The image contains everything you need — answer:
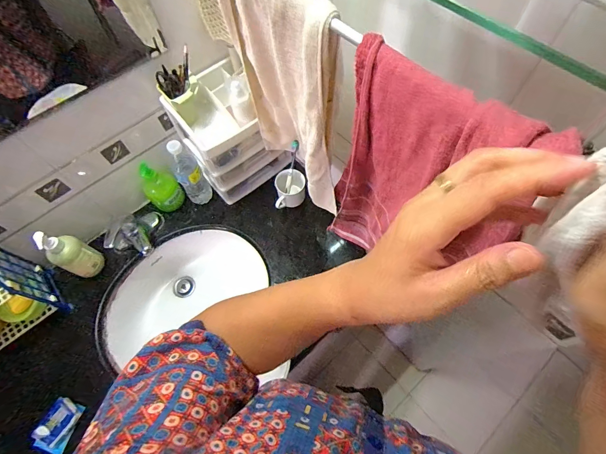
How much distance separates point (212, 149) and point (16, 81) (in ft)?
2.81

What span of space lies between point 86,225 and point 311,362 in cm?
99.1

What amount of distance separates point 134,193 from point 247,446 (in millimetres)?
825

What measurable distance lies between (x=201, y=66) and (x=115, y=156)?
0.29 metres

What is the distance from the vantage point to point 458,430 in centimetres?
118.4

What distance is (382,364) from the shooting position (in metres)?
1.40

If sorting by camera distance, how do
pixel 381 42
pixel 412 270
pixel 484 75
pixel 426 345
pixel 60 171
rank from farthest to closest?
pixel 426 345, pixel 60 171, pixel 484 75, pixel 381 42, pixel 412 270

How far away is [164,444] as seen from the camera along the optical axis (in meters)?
0.23

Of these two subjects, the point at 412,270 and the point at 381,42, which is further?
the point at 381,42

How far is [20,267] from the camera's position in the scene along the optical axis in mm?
750

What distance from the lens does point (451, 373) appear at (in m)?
1.27

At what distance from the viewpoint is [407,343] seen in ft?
4.44

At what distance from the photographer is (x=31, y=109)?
3.772 feet

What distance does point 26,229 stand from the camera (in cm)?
75.7

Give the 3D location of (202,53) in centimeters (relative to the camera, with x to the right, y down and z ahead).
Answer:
(-22.7, -39.0, 73.5)

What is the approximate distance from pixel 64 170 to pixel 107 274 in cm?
27.9

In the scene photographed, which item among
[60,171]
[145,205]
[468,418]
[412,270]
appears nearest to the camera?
[412,270]

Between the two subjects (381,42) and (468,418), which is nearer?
(381,42)

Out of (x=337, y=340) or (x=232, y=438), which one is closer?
(x=232, y=438)

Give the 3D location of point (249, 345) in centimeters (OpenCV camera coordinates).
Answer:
(-5.2, 11.6, 32.1)

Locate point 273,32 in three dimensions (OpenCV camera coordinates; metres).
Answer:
(-0.038, -0.252, 0.424)

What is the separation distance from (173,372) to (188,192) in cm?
66.7

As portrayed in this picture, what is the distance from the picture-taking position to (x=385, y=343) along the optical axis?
55.93 inches
